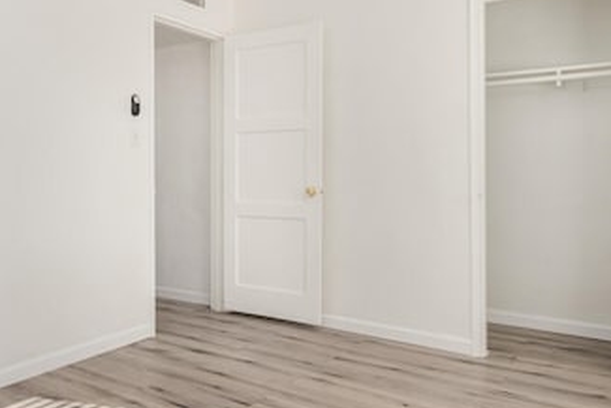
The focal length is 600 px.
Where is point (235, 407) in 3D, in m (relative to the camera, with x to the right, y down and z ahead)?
(-0.32, 0.91, 2.73)

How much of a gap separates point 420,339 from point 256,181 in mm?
1489

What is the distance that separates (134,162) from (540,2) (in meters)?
2.89

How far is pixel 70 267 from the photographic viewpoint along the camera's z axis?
10.3ft

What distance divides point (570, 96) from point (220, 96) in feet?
7.65

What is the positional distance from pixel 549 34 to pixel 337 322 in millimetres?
2368

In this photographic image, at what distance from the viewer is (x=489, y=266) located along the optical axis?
452 cm

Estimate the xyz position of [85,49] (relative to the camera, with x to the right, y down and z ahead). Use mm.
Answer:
(-1227, -861, 3168)

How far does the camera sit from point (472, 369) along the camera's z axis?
3432 millimetres

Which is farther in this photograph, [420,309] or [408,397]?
[420,309]

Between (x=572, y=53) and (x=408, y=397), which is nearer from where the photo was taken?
(x=408, y=397)

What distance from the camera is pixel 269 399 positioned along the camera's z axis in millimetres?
2844

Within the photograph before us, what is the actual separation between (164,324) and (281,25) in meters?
2.26

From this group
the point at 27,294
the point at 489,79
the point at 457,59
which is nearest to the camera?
the point at 27,294

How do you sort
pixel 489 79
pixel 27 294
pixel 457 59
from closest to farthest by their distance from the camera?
pixel 27 294 → pixel 457 59 → pixel 489 79

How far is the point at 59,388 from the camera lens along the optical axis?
2828mm

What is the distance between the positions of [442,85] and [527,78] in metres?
0.86

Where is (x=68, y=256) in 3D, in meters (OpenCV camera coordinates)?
(-1.29, 0.29, 3.13)

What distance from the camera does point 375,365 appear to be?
3412mm

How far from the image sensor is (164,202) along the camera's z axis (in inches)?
198

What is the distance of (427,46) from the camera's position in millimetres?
3736

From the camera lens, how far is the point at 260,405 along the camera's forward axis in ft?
9.08
